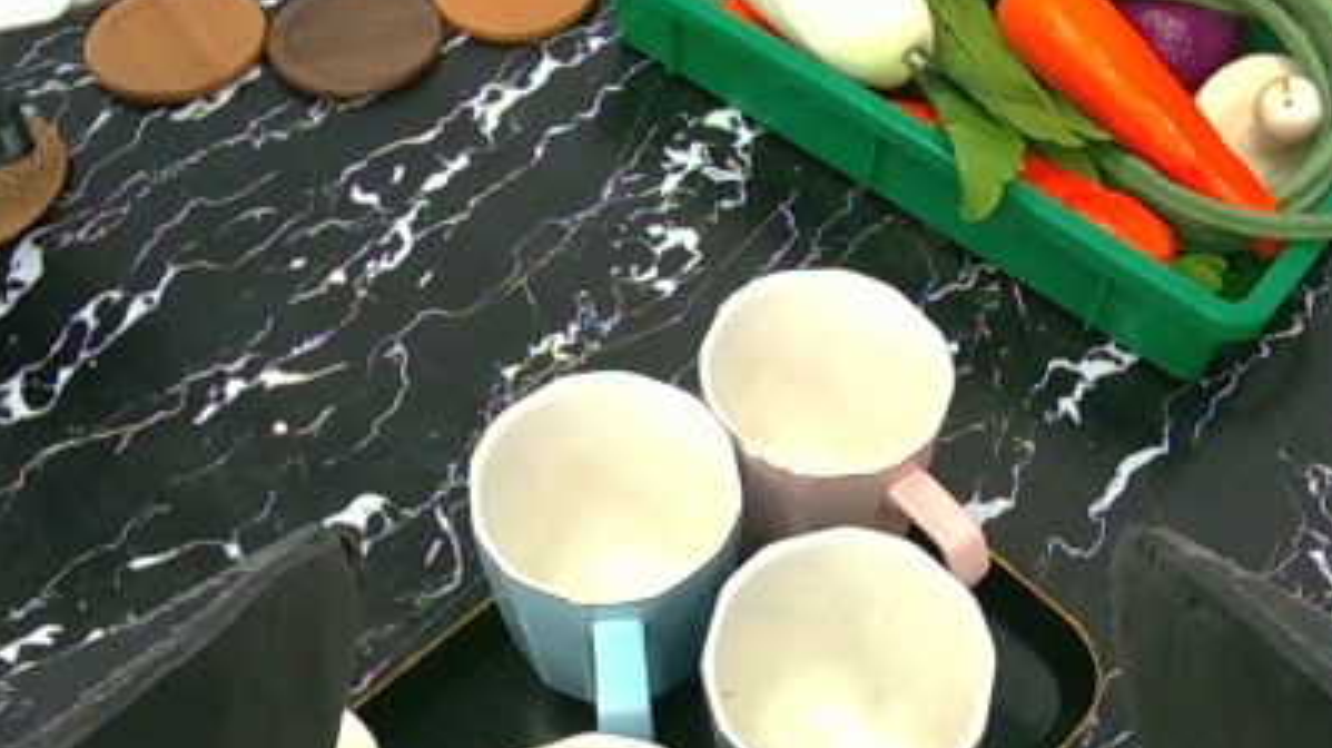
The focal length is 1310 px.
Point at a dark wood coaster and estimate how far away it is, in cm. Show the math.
Location: (358, 35)
Endpoints: (268, 38), (442, 38)
Span in the image = 442 - 268 = 174 px
Physical span ≈ 8.9 cm
Distance from the camera = focal length · physical span / span in the image = 1310 · 8.9 / 174 = 67.0 cm
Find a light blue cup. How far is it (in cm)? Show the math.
Location: (602, 482)
Endpoints: (543, 680), (650, 378)
Span in the image = √((650 - 543)² + (680 - 378)²) = 320 px
Physical span ≈ 10.6 cm
Distance from the camera = focal length · physical span / span in the image = 1310 · 10.6 / 320 = 43.4 cm
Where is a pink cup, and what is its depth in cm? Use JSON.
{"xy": [826, 375], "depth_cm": 44.9}
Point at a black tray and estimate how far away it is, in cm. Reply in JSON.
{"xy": [455, 709], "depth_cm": 46.7}
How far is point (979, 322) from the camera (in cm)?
58.9
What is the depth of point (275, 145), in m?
0.64
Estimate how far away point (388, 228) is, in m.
0.61
